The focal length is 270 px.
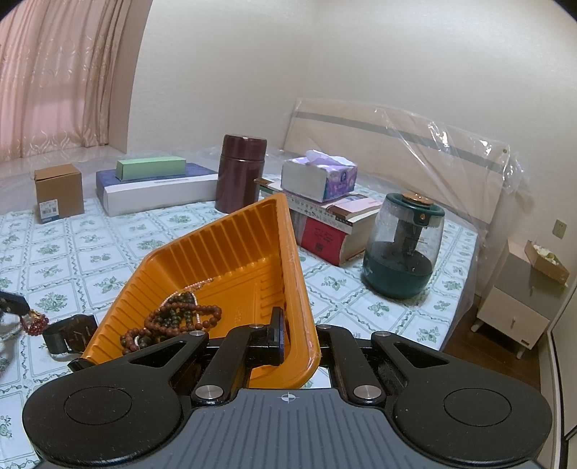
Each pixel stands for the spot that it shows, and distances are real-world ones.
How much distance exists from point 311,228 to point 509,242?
1262mm

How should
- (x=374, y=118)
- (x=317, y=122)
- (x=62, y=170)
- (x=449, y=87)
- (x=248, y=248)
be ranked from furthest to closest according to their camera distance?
(x=317, y=122) → (x=374, y=118) → (x=449, y=87) → (x=62, y=170) → (x=248, y=248)

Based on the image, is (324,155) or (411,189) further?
(411,189)

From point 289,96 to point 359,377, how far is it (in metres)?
2.11

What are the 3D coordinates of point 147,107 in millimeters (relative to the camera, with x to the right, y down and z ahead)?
(-744, -747, 1139)

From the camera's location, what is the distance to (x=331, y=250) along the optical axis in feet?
1.59

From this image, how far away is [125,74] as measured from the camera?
1108 millimetres

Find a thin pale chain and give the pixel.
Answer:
[196,286]

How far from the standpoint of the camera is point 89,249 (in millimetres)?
380

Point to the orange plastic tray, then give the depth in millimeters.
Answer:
(230, 248), 331 millimeters

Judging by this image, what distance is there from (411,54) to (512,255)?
1337mm

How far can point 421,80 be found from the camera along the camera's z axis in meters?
1.27

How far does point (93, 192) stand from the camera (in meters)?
0.62

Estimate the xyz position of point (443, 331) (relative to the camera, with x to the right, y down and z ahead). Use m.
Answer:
(0.229, 0.122, 0.339)

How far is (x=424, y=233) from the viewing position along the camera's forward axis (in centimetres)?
36.5

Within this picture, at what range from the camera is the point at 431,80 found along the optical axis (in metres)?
1.23

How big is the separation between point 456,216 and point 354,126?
0.87m

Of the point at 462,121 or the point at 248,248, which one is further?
the point at 462,121

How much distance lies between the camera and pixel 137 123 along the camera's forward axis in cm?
114.8
